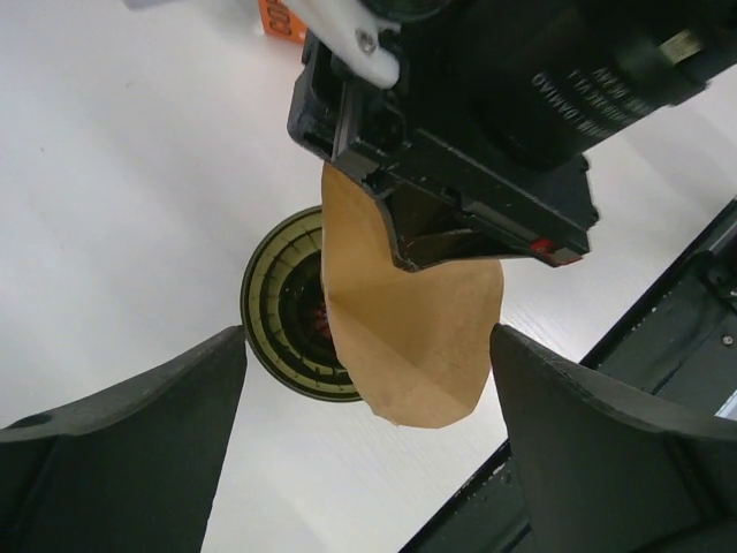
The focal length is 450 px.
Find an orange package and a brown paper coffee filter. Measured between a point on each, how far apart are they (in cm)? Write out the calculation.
Orange package: pixel (280, 22), depth: about 45.6 cm
Brown paper coffee filter: pixel (410, 331), depth: about 22.5 cm
Difference in the image plane: about 31.0 cm
Depth difference = 45.6 - 22.5 = 23.1 cm
Straight-line distance = sqrt(difference in the image plane^2 + depth difference^2) = sqrt(31.0^2 + 23.1^2) = 38.7 cm
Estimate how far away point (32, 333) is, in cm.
41.0
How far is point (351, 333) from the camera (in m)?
0.220
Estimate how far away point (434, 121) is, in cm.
10.3
